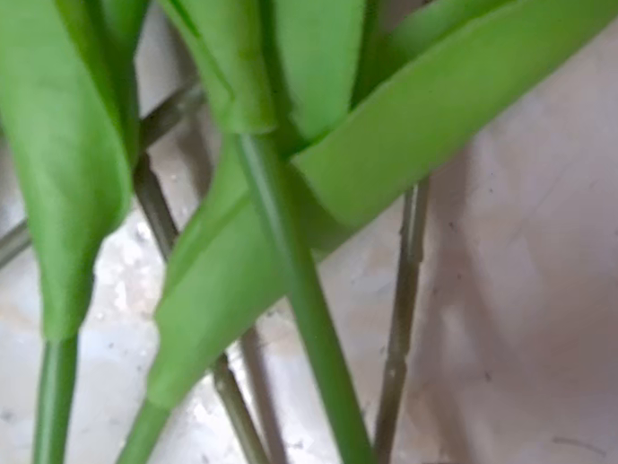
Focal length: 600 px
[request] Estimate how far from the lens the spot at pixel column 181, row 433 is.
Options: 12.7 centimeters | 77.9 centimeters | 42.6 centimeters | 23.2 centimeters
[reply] 12.7 centimeters
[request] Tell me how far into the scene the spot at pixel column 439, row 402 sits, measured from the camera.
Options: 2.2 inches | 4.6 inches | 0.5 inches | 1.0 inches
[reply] 4.6 inches
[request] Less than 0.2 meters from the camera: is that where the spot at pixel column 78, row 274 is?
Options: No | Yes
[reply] Yes
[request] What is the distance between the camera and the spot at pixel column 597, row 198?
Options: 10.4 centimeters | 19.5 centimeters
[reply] 10.4 centimeters
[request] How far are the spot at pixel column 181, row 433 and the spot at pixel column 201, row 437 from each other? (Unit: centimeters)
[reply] 0.4 centimeters
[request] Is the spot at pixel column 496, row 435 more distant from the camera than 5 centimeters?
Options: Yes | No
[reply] Yes
